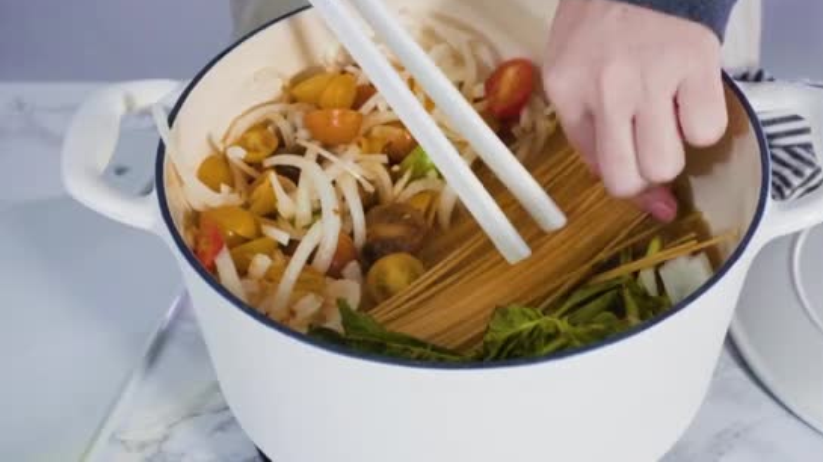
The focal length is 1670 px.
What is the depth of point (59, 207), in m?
0.797
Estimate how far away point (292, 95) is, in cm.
71.4
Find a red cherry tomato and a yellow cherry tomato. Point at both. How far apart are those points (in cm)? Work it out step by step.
Red cherry tomato: at (509, 88), depth ≈ 70.9 cm
Yellow cherry tomato: at (393, 274), depth ≈ 64.3 cm
Offset in the image plane ≈ 8.9 cm
Depth offset = 70.9 − 64.3 = 6.6 cm
Straight-line distance = √(offset in the image plane² + depth offset²) = √(8.9² + 6.6²) = 11.1 cm
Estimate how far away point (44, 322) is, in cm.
72.7
